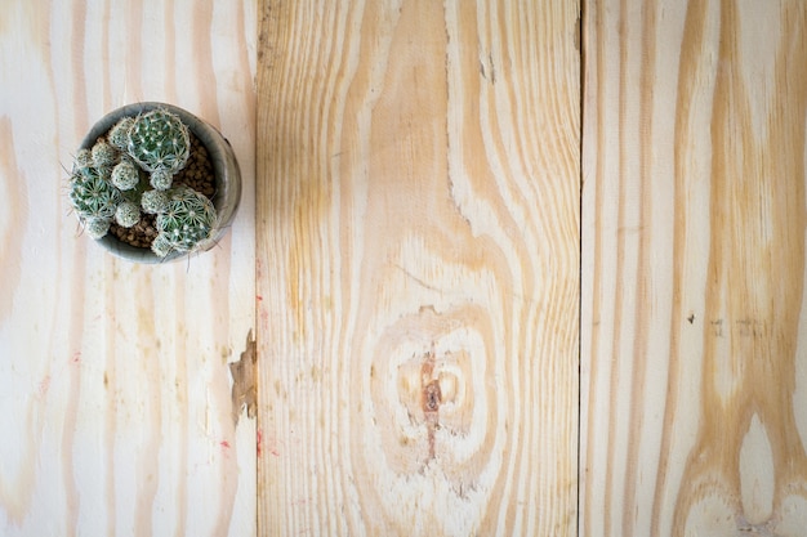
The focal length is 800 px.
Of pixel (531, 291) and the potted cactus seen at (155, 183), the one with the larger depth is pixel (531, 291).
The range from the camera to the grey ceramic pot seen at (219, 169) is 34.6 cm.
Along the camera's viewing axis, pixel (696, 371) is 37.1 cm out.
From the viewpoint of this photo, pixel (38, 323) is 38.5 cm away.
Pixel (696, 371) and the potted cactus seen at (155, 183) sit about 25.5 cm from each other.
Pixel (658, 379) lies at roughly 37.2 cm from the camera.
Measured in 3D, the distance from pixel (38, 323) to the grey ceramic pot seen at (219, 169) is 12.6 cm.
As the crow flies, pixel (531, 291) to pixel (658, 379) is 7.2 cm.
